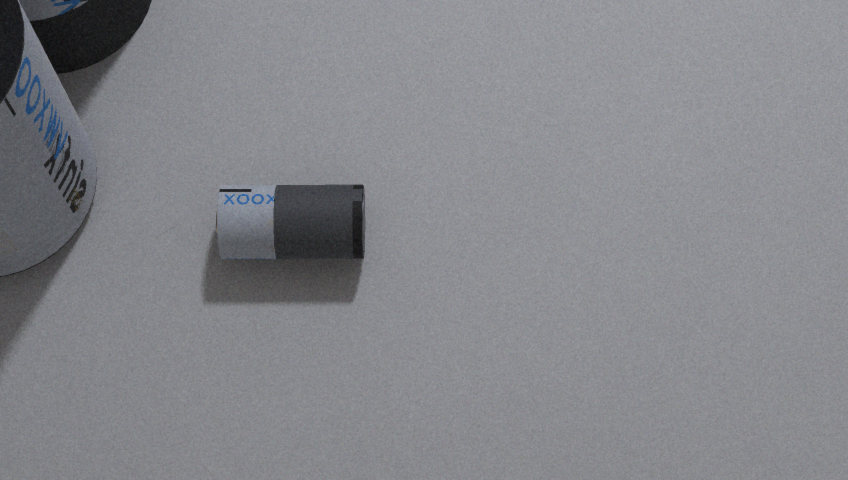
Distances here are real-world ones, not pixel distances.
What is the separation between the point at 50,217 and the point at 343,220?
99 mm

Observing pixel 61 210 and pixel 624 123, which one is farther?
pixel 624 123

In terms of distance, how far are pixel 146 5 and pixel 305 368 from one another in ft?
0.51

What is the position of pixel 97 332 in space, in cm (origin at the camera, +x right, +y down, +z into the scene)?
(-11.4, 3.2, 48.5)

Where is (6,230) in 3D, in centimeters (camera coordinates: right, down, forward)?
(-13.7, -0.3, 45.5)

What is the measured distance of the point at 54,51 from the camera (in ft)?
1.65

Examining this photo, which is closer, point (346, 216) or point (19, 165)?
point (19, 165)

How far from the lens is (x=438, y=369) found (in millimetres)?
481

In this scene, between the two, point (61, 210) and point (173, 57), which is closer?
point (61, 210)

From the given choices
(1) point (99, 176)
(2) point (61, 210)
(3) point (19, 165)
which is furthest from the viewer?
(1) point (99, 176)

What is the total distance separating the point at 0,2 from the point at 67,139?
6.4 cm

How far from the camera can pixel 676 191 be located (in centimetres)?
50.6

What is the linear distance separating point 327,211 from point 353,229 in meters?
0.01

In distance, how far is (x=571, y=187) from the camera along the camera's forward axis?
50.6 cm

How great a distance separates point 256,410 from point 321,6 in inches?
6.25

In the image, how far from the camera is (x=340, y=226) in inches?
18.63

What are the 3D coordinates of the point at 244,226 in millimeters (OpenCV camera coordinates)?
(-61, -5, 473)

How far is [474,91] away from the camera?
20.43 inches

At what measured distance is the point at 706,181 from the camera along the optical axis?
507mm

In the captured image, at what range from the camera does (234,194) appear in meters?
0.48

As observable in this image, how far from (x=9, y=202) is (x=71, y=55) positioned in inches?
3.48

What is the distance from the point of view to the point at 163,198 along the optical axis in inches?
19.79

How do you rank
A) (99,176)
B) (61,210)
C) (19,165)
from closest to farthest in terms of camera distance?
(19,165), (61,210), (99,176)
